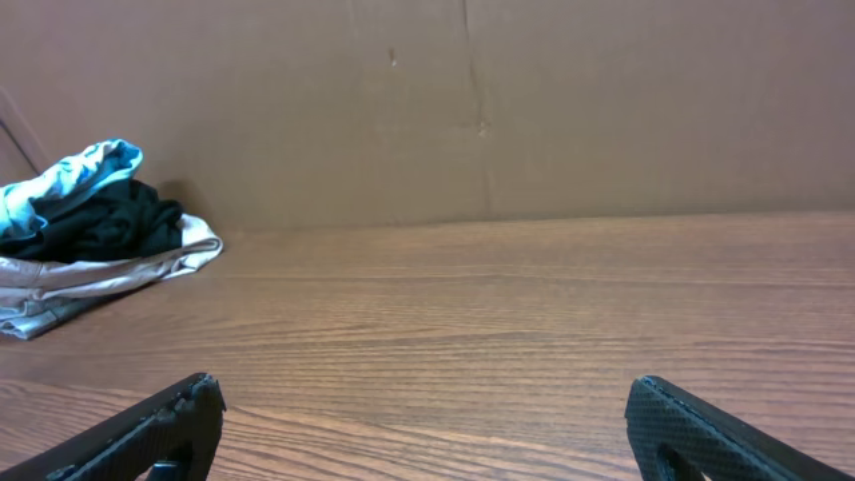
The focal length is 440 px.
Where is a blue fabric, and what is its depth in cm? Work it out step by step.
Location: (36, 199)
Opposite edges: (56, 163), (77, 207)
Size in pixels = sqrt((77 - 56)^2 + (207 - 163)^2) = 49 px
Physical size ≈ 6.3 cm
Depth = focal length * physical size / size in pixels = 440 * 6.3 / 49 = 56.6 cm
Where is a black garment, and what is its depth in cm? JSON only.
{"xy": [120, 226], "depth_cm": 57.0}
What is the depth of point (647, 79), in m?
0.506
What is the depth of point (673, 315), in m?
0.387
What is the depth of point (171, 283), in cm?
62.0
